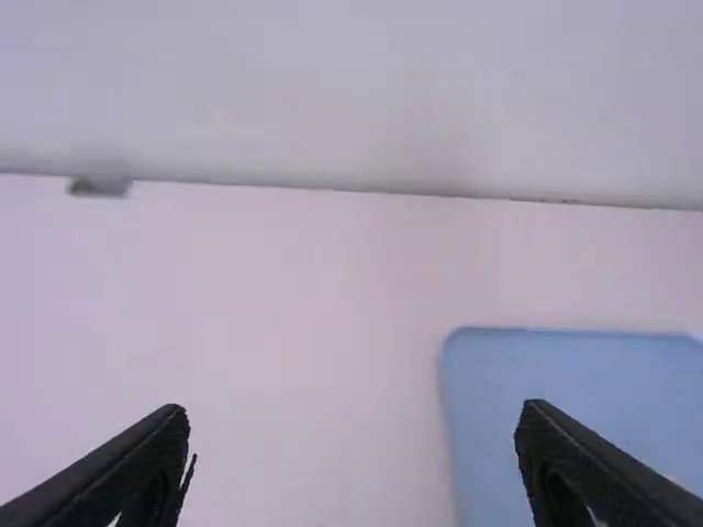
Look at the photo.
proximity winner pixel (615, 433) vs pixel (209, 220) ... pixel (615, 433)
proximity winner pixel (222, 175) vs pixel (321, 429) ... pixel (321, 429)
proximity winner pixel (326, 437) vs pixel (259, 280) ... pixel (326, 437)
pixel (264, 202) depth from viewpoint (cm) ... 51.1
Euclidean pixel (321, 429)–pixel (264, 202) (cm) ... 27.7
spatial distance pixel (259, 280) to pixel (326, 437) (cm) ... 17.1
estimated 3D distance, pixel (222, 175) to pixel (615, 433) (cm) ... 48.6
